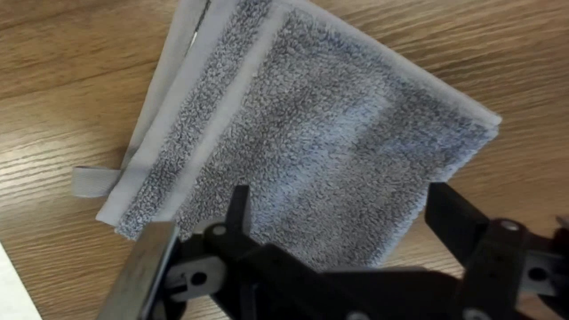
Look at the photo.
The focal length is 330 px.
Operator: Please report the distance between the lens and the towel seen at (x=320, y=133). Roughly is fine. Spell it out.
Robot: nineteen centimetres
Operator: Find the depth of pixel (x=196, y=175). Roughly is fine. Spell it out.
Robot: twenty centimetres
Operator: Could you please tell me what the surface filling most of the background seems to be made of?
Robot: It seems to be made of wood, or a material with a wood-grain finish.
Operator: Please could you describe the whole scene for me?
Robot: A folded grey towel with smooth bands near one edge and a small hanging loop lies on a brown wood-grain surface. The dark jaws of a gripper reach in from the bottom of the view, and a pale white area shows in the lower left corner.
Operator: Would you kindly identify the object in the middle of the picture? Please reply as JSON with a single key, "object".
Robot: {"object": "folded grey towel"}
